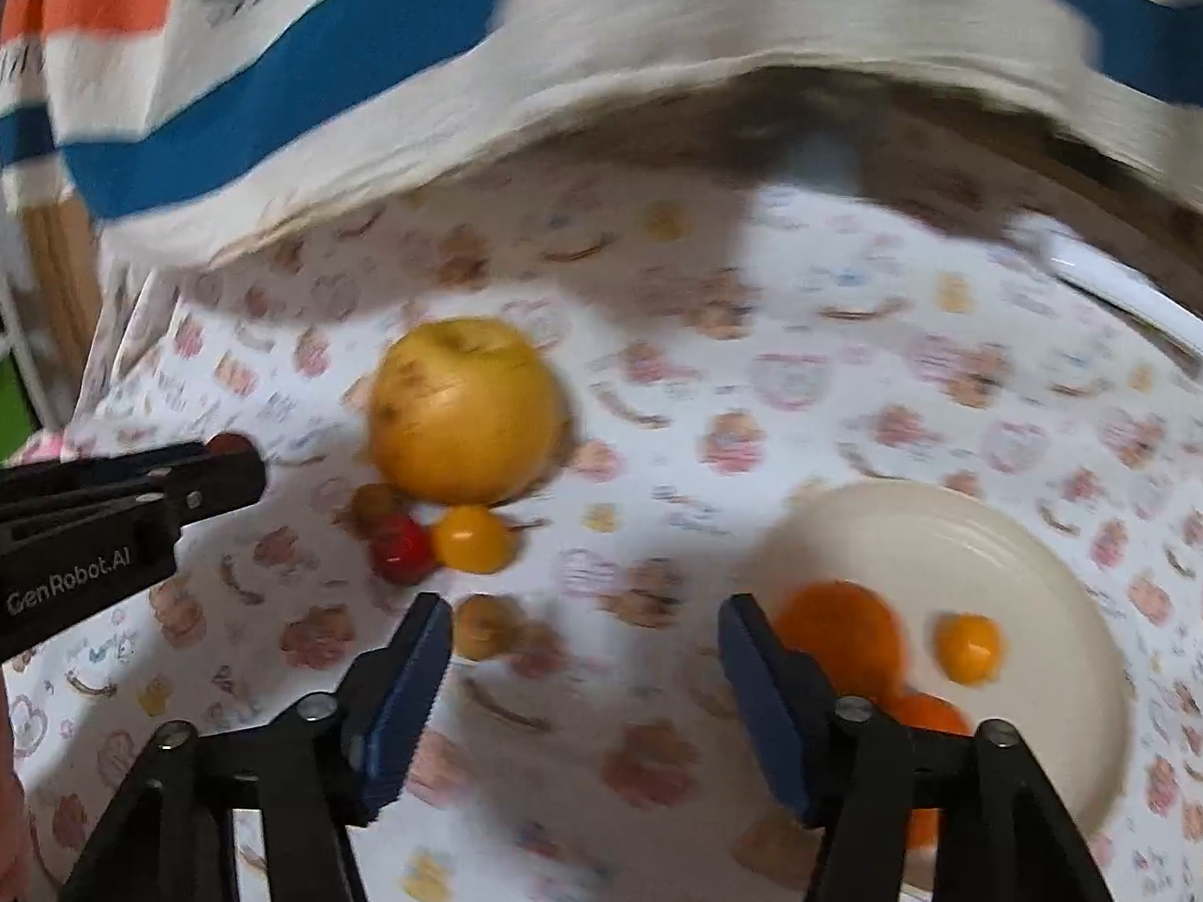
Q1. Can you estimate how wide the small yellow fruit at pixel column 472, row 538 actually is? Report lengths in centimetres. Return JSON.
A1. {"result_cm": 3.3}

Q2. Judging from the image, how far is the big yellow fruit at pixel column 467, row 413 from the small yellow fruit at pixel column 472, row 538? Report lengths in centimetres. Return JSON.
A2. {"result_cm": 4.8}

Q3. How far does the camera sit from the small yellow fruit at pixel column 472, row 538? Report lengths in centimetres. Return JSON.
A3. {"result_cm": 20.0}

